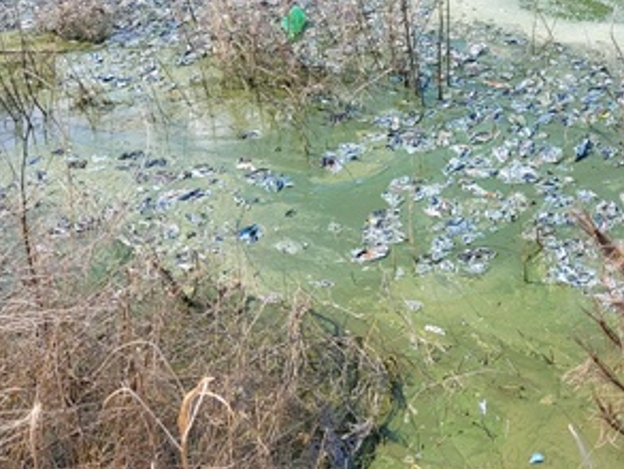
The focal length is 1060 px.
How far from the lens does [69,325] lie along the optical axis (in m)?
2.80

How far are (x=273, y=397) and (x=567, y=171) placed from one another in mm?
1827

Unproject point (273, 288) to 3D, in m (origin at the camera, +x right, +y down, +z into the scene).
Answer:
(-0.13, 0.19, 3.86)

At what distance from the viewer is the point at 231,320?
3.39m

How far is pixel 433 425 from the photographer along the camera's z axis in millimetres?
3256

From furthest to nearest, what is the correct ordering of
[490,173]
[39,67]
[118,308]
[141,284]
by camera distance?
[39,67] > [490,173] > [141,284] > [118,308]

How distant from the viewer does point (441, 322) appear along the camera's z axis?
3.63 meters

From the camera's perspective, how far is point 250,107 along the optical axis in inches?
196

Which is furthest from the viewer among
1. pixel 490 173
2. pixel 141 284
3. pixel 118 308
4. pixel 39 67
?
pixel 39 67

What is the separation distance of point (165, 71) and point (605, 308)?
264 cm

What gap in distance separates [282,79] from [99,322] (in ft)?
7.48

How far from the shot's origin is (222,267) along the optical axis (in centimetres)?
394

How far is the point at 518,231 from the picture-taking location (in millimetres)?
3967

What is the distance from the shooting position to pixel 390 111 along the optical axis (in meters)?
4.79

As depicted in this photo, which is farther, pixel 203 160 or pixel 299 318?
pixel 203 160

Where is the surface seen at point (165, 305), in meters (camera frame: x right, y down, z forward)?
(-0.43, 0.21, 3.20)

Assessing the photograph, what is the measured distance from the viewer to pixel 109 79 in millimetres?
5266

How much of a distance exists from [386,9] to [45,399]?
3.22m

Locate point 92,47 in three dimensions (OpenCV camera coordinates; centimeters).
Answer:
(-112, -96, 557)

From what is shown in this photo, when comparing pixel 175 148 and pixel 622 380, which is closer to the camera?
pixel 622 380

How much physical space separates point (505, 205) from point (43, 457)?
2.13 metres

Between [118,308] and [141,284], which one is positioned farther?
[141,284]

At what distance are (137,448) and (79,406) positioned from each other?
7.4 inches
